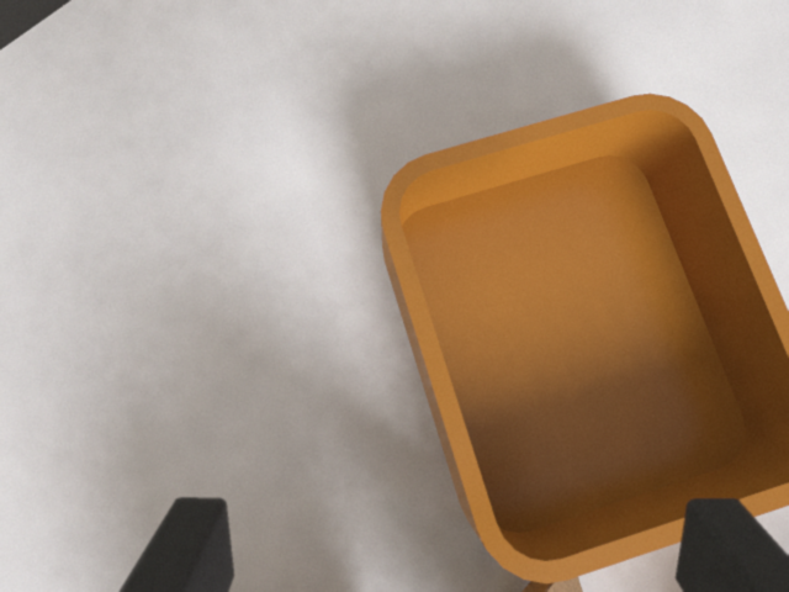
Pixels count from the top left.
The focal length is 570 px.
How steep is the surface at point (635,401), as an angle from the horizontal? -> about 0°
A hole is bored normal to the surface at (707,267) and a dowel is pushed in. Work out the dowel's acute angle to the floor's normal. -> about 90°
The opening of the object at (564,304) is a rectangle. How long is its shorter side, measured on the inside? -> about 10.7 centimetres
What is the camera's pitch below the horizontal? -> about 80°
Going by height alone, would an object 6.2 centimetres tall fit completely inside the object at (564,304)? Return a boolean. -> false
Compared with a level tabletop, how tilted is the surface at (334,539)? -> about 0°
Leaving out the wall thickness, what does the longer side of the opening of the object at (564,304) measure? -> about 13.0 centimetres
